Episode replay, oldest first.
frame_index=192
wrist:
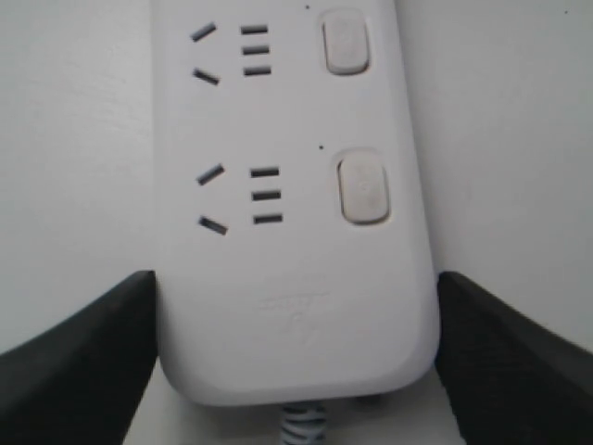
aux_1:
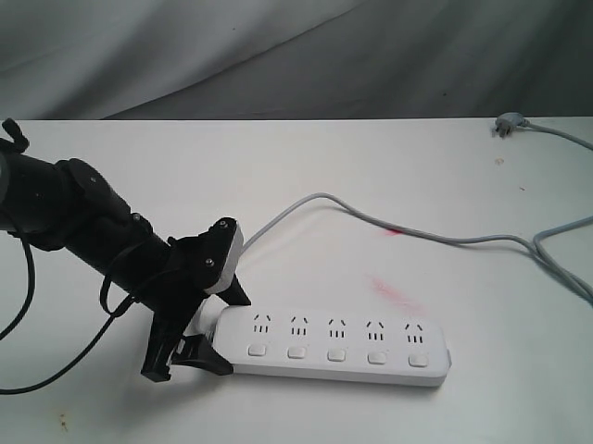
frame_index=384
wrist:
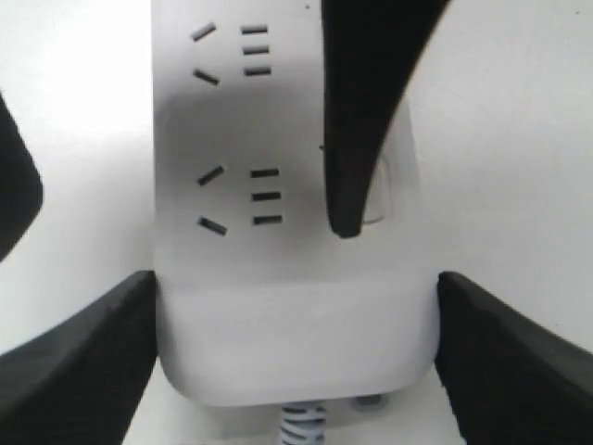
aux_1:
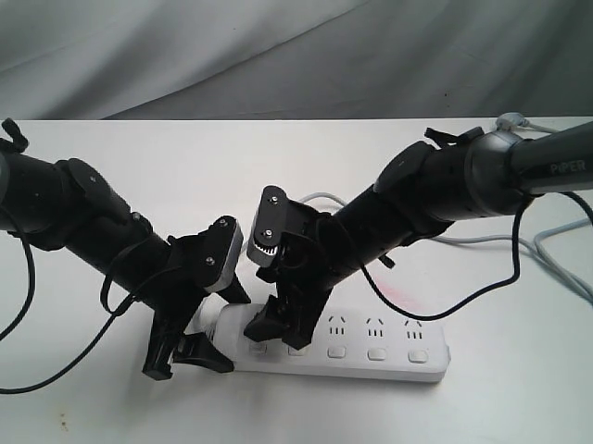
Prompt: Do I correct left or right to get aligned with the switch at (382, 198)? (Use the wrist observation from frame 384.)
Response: Right.

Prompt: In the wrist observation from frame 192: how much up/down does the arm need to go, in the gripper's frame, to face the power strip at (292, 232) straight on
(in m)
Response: 0.026 m up.

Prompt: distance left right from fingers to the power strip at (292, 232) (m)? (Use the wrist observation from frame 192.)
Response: 0.002 m to the left.

